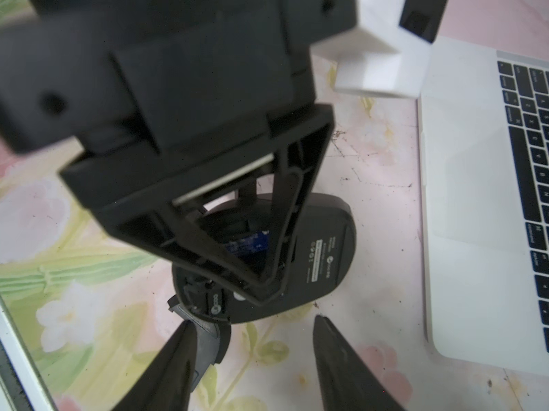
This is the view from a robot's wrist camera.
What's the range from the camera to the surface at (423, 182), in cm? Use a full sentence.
The camera is separated from the surface at (423, 182) by 22.7 cm.
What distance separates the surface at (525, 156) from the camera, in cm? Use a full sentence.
The surface at (525, 156) lies at roughly 25.4 cm from the camera.
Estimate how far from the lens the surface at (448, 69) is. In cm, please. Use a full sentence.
The camera sees the surface at (448, 69) at a depth of 27.0 cm.
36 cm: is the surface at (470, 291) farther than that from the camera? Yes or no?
no
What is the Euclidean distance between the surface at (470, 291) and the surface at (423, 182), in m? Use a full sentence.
The estimated distance from the surface at (423, 182) to the surface at (470, 291) is 0.092 m.
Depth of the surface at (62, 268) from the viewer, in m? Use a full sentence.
The surface at (62, 268) appears at a camera distance of 0.162 m.
